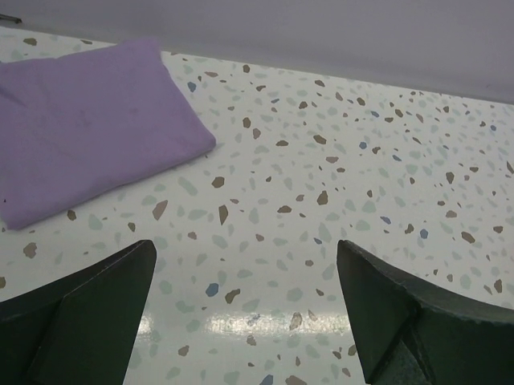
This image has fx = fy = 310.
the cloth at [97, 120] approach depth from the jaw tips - 24 cm.
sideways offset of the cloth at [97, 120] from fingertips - 19 cm left.
